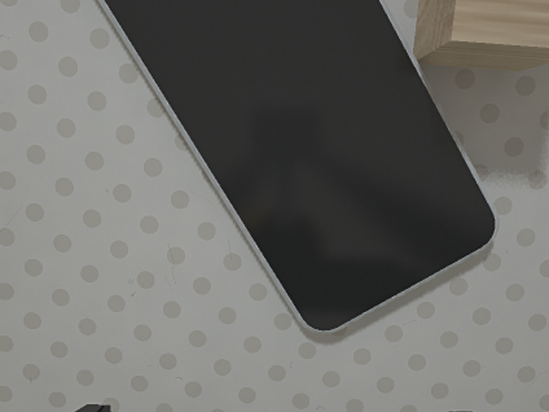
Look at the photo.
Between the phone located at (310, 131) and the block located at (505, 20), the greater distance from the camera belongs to the phone.
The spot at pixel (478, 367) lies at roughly sixteen centimetres from the camera.
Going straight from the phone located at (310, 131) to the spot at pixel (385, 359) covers nine centimetres.
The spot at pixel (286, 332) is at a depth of sixteen centimetres.
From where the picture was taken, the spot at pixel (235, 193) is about fifteen centimetres away.
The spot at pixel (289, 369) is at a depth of seventeen centimetres.
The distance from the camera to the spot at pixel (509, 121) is fifteen centimetres.
